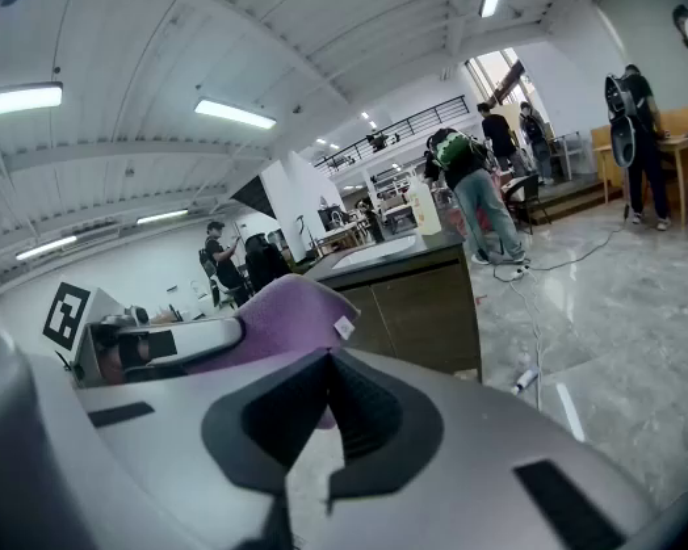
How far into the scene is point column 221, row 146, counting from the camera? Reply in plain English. Estimated at 2.64 meters.
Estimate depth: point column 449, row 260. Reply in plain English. 0.72 meters or so.
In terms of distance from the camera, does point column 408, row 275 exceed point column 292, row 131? No
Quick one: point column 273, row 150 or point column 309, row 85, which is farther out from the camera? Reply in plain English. Point column 273, row 150 is deeper.
